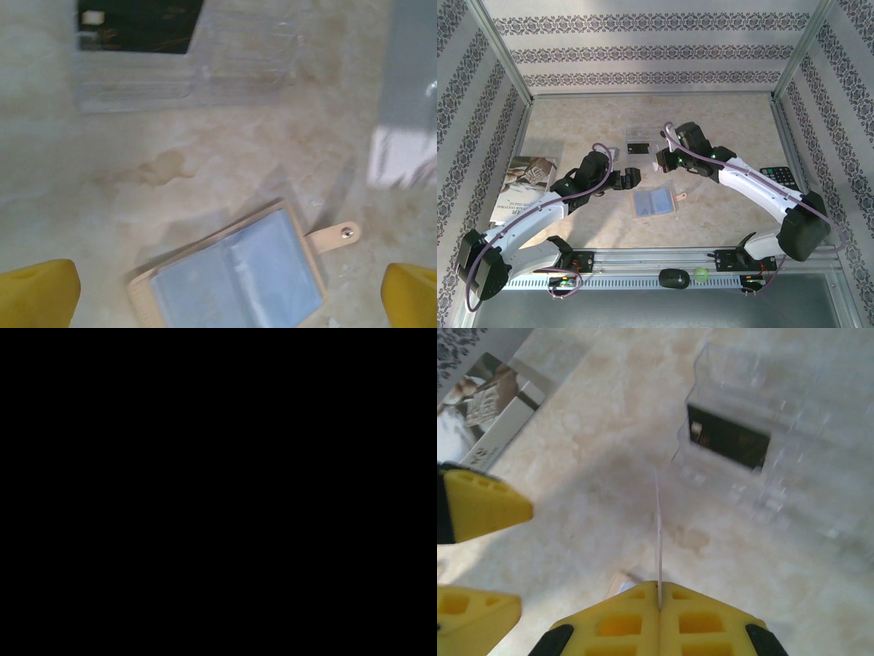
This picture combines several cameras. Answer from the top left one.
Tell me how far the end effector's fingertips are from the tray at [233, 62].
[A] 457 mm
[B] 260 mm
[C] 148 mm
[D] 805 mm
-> B
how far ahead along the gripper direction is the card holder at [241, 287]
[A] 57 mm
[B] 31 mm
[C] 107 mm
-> C
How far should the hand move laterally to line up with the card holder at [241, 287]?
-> Right: 9 mm
